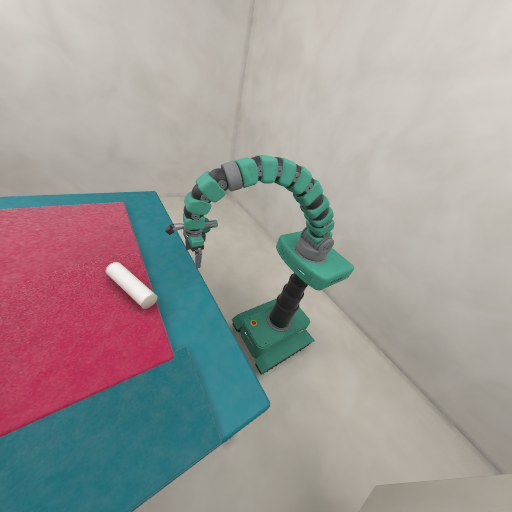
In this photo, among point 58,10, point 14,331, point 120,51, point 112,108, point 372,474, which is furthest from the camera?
point 112,108

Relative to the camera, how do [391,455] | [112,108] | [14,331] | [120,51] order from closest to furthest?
1. [14,331]
2. [391,455]
3. [120,51]
4. [112,108]

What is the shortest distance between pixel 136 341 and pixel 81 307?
0.917ft

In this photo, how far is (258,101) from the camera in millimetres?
2498

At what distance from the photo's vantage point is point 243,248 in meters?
2.545

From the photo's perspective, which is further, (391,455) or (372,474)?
(391,455)

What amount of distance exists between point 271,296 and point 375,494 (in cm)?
138.6

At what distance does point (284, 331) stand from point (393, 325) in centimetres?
95.6

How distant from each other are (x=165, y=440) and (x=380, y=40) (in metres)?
2.408

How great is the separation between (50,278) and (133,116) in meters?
2.226

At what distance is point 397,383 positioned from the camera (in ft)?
5.433

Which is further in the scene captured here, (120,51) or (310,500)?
(120,51)

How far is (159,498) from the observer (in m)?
0.972

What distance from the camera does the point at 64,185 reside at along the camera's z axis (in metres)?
2.365

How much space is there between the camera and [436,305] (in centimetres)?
144.0

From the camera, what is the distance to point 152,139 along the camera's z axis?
252.9cm

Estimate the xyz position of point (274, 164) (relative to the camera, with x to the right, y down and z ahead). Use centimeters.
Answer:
(6.2, -30.6, 68.8)

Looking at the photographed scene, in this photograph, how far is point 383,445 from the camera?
1.321 m

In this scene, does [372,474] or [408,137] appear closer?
[372,474]

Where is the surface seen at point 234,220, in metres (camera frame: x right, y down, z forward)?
(-0.312, -0.516, 2.995)

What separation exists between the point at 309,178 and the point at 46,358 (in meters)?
1.080

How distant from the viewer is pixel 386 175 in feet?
5.018

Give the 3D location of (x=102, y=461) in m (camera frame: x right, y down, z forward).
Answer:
(-0.402, 0.538, 0.540)
